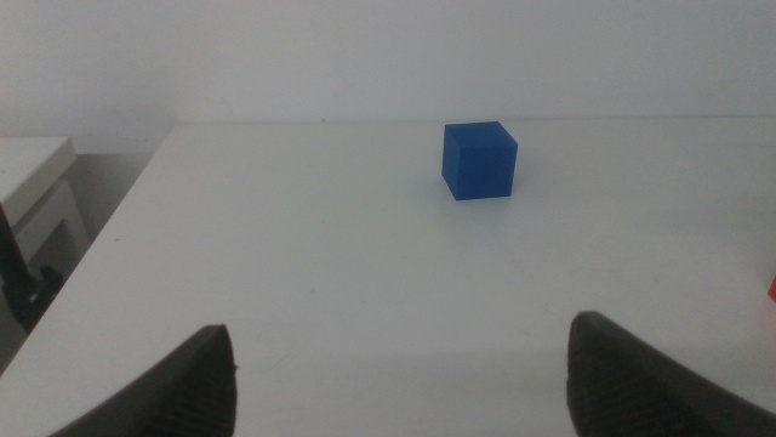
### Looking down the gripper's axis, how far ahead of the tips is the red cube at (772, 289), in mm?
229 millimetres forward.

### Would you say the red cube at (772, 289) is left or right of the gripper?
Right!

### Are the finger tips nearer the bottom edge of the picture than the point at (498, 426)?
No.

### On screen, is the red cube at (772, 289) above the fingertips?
Yes.

